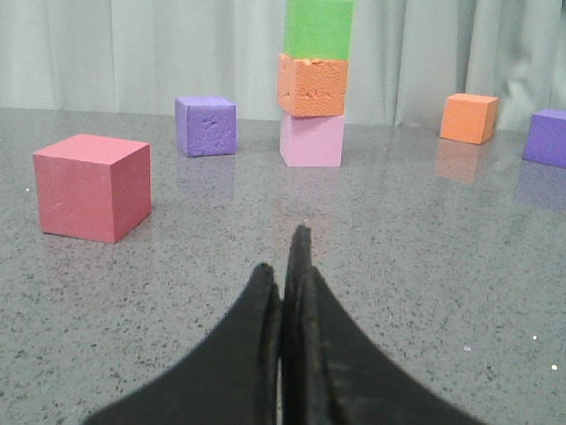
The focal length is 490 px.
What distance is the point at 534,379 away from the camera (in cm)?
24.9

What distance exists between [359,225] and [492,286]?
0.385 ft

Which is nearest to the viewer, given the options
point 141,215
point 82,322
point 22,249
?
point 82,322

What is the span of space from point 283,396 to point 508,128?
0.816 m

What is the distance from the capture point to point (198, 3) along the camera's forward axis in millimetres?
705

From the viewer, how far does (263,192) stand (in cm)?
47.1

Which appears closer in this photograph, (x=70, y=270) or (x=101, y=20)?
(x=70, y=270)

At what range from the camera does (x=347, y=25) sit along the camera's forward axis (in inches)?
19.62

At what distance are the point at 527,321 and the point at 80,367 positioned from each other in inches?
9.83

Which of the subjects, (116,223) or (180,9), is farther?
(180,9)

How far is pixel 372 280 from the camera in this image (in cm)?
33.0

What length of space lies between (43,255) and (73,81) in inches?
19.18

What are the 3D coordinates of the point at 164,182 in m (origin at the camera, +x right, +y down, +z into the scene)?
(-0.117, -0.030, 0.484)

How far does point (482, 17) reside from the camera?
0.721 m

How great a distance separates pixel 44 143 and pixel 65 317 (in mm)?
375

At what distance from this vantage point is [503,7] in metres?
0.740

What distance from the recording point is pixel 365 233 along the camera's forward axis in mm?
397

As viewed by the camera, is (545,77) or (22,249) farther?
(545,77)

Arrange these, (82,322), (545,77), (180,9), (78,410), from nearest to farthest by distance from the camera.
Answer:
(78,410)
(82,322)
(180,9)
(545,77)

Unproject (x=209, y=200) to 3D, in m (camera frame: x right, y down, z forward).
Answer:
(-0.067, -0.011, 0.446)

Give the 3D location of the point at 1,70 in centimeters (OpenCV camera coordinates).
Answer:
(-42.1, -21.3, 73.4)

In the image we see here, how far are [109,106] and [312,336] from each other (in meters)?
0.754

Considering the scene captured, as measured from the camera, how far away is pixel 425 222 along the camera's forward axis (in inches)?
16.72
